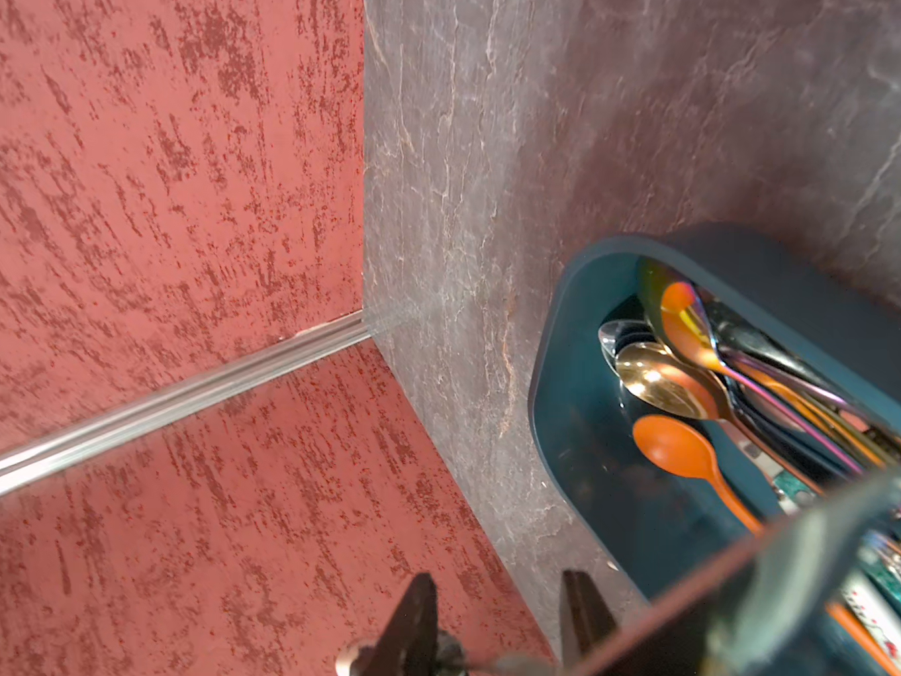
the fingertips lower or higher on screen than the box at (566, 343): lower
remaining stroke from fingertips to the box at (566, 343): 138 mm
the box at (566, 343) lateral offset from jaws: 33 mm right
